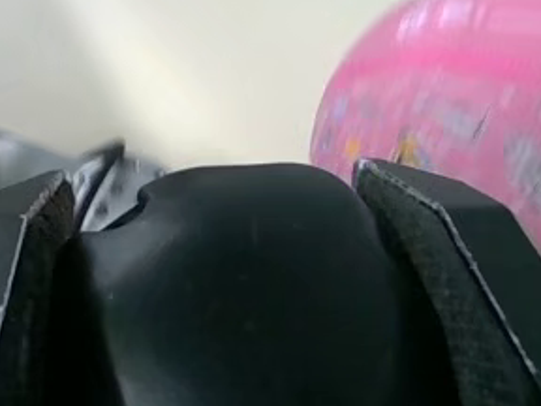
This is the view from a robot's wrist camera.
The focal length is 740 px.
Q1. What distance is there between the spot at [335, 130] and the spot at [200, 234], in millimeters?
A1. approximately 234 millimeters

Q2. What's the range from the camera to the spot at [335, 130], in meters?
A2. approximately 0.308 meters

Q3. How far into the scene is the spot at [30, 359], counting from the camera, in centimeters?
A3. approximately 7.1 centimeters

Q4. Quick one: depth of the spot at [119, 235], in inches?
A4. approximately 3.2 inches

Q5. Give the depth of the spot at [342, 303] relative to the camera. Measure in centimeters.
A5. approximately 7.6 centimeters

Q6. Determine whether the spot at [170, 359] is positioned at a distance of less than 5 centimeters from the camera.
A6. no

